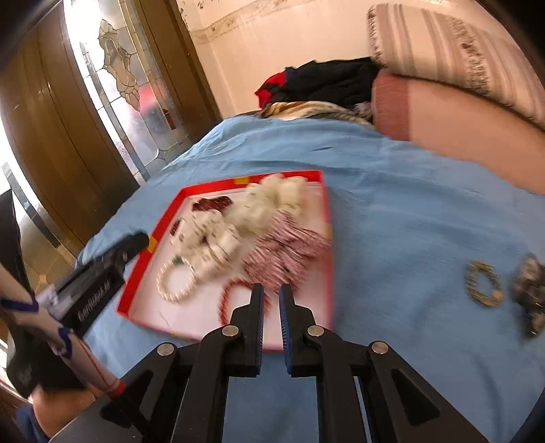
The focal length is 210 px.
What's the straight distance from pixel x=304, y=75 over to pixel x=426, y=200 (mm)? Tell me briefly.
As the crow flies, pixel x=304, y=75 to pixel x=426, y=200 is 586mm.
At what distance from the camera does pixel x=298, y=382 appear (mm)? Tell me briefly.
The picture puts pixel x=298, y=382 at a depth of 149mm.
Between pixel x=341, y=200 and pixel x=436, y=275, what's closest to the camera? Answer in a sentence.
Between pixel x=341, y=200 and pixel x=436, y=275, the one closer to the camera is pixel x=436, y=275.
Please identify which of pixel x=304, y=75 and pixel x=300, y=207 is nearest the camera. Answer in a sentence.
Looking at pixel x=304, y=75 and pixel x=300, y=207, the camera sits closer to pixel x=300, y=207.
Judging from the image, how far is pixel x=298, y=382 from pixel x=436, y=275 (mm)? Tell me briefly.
The distance separating pixel x=298, y=382 and pixel x=436, y=275 is roughly 184mm.
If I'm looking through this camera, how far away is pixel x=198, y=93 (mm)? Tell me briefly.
In camera coordinates, pixel x=198, y=93 has a depth of 880mm.
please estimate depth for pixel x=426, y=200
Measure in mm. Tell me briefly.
The camera sees pixel x=426, y=200 at a depth of 246mm.
